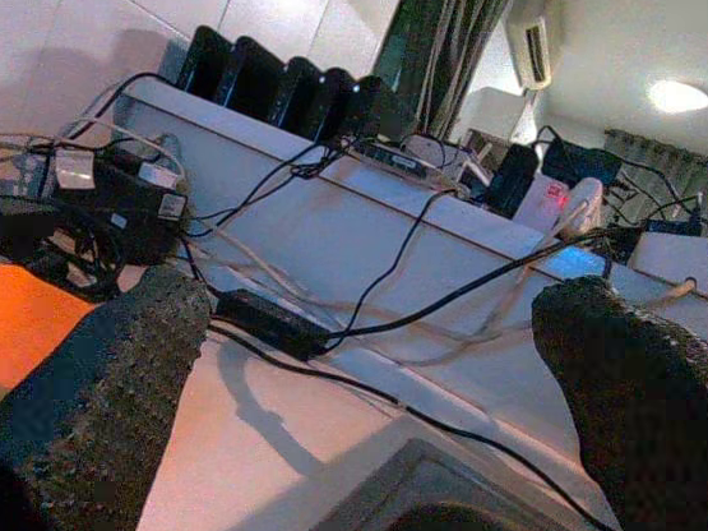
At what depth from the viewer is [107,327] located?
2.90 inches

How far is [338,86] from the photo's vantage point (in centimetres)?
69.1

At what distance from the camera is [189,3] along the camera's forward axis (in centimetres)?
81.2

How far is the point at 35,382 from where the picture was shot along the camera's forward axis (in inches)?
2.51

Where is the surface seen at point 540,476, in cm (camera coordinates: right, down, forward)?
(18.2, 20.6, 51.9)

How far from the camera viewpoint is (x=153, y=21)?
773mm

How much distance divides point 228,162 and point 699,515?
0.692 metres

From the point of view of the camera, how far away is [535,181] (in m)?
0.585

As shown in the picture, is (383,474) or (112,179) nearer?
(383,474)

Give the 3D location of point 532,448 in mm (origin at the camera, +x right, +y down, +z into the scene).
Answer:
(178, 183, 531)

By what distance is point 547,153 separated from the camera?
1.911 feet

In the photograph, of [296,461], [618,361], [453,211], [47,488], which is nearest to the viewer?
[47,488]

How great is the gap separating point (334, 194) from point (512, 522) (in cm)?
38.6

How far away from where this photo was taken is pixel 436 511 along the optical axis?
1.382 feet

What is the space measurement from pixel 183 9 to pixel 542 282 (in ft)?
2.260

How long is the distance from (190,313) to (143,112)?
0.785 m

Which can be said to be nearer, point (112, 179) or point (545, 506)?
point (545, 506)

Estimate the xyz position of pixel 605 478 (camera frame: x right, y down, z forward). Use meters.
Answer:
(0.040, 0.034, 0.085)

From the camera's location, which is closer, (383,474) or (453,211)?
(383,474)

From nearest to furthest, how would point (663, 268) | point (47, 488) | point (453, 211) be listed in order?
point (47, 488) < point (663, 268) < point (453, 211)

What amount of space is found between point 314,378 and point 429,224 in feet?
0.690

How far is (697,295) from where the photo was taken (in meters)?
0.470

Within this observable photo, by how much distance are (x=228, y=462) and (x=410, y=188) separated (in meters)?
0.341
